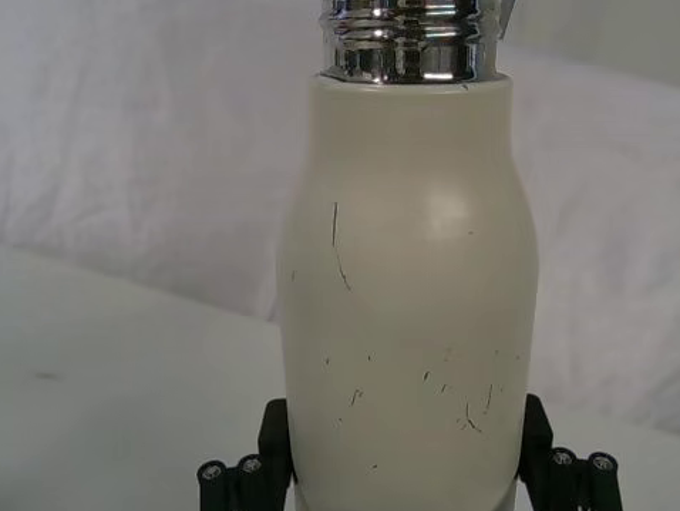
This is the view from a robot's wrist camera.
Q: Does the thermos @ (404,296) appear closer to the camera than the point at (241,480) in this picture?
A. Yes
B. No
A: A.
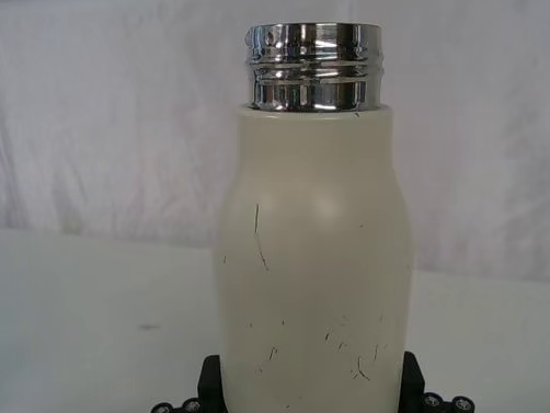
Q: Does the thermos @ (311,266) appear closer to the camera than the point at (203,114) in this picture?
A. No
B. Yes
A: B.
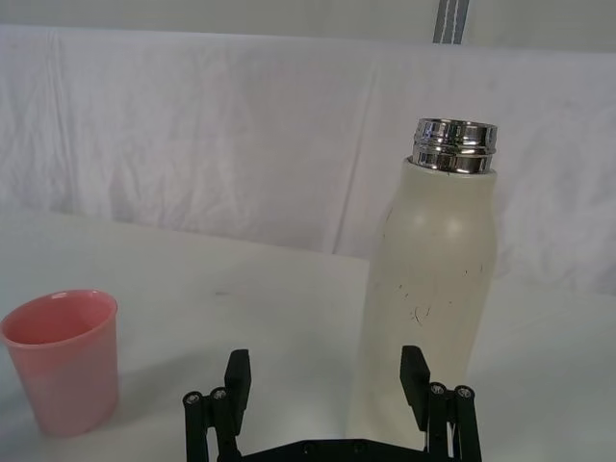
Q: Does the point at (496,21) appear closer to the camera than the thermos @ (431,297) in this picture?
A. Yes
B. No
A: B.
